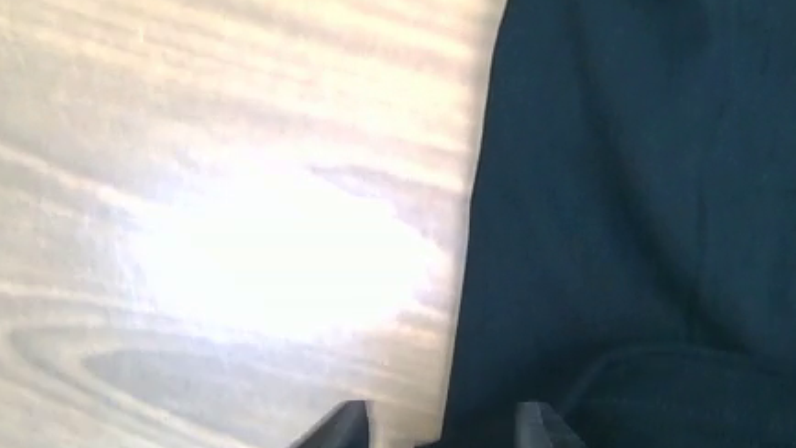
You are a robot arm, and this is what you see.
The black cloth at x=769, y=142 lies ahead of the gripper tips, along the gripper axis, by 10.3 cm.
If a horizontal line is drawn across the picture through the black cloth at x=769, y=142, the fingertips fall below it.
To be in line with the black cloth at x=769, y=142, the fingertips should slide 9.7 cm right.
